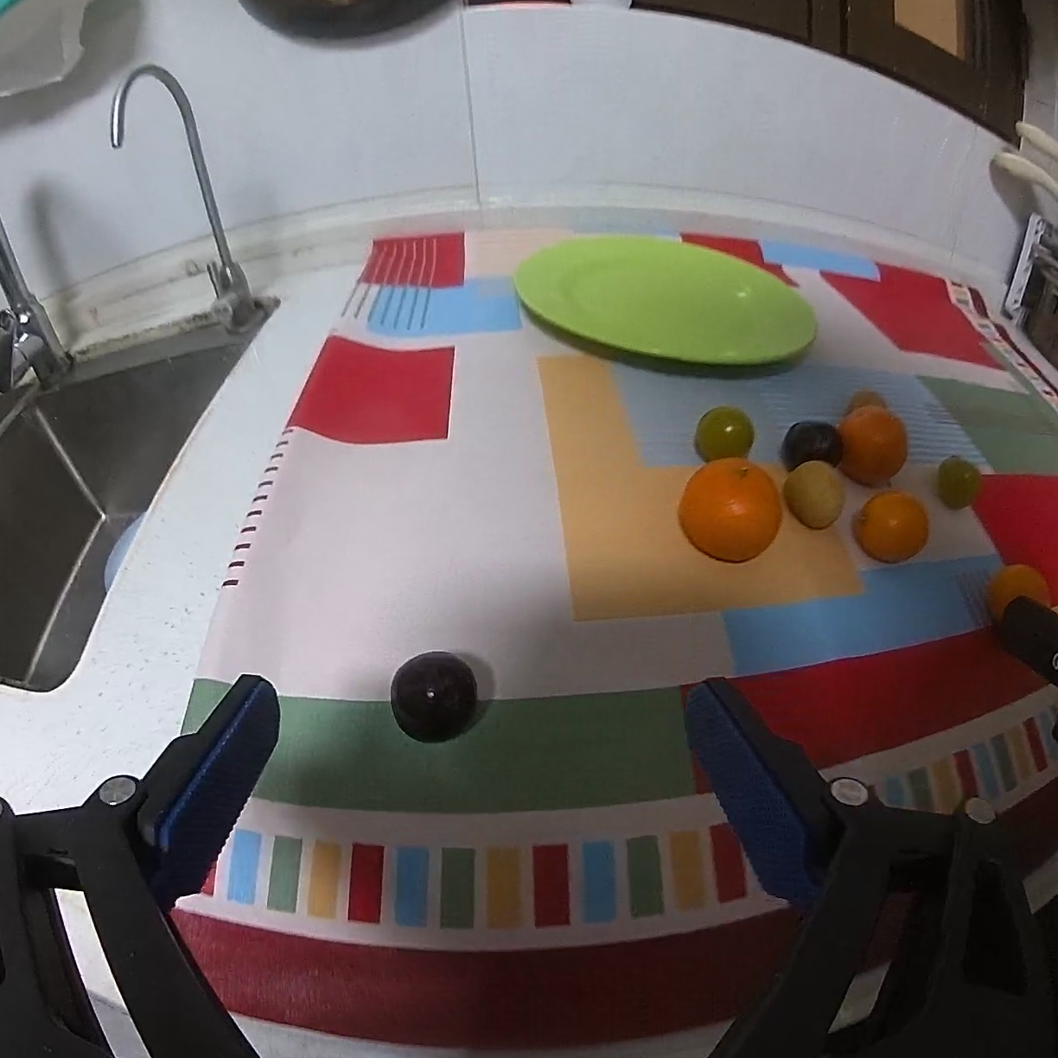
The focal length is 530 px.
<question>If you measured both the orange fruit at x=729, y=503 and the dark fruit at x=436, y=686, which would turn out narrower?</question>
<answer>The dark fruit.</answer>
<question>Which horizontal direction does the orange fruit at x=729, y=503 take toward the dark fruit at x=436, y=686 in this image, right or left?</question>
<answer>Left.</answer>
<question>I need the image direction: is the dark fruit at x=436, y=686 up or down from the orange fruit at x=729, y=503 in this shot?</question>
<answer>Down.</answer>
